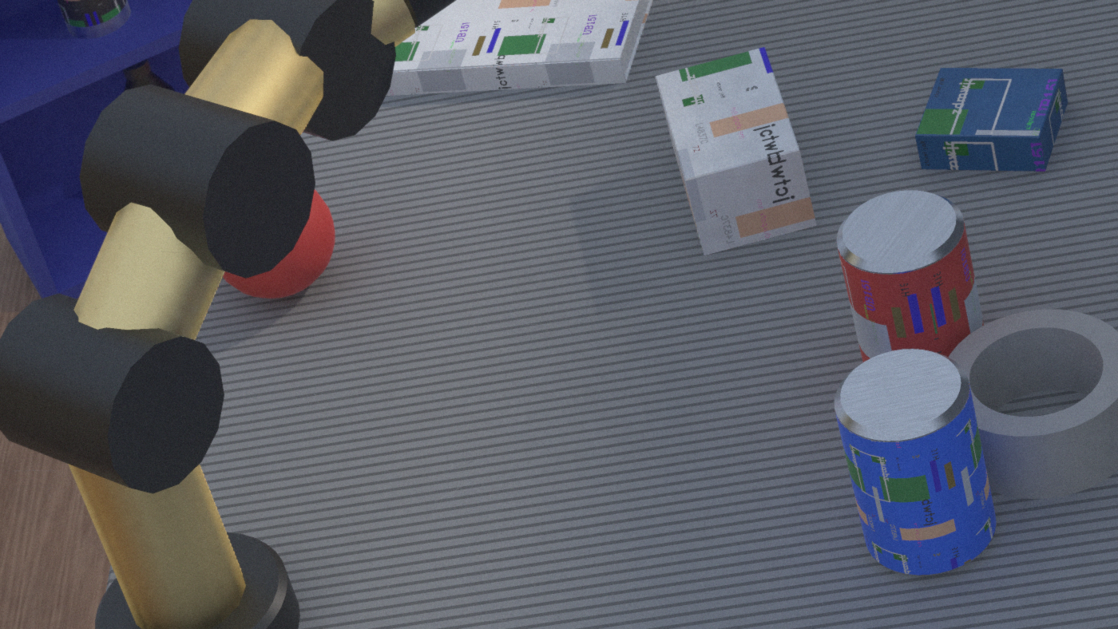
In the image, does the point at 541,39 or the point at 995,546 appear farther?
the point at 541,39

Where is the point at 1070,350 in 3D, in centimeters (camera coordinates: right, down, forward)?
(29.4, 2.0, 194.8)

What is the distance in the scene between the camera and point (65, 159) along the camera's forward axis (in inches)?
144.96

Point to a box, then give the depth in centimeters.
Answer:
(735, 151), 211.7 centimeters

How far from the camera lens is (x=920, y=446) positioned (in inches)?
71.43

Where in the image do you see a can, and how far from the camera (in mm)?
(909, 274), 1920 mm

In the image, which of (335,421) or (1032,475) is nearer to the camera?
(1032,475)

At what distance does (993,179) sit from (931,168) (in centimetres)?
4.3

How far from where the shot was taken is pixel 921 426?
1811mm

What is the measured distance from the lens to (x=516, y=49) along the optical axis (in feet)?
7.658

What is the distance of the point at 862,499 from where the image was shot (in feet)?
6.112

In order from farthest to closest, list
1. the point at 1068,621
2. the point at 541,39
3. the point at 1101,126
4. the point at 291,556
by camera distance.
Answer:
the point at 541,39, the point at 1101,126, the point at 291,556, the point at 1068,621

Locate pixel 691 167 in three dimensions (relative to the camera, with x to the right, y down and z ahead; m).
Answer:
(0.083, -0.092, 2.115)

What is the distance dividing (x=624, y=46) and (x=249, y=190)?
53.3cm

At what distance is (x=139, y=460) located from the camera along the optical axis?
5.965 ft

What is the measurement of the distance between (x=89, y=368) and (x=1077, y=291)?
0.608 meters

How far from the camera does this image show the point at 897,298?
1.932 metres

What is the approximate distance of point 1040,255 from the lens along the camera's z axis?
2071mm

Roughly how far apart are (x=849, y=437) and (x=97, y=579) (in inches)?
60.27
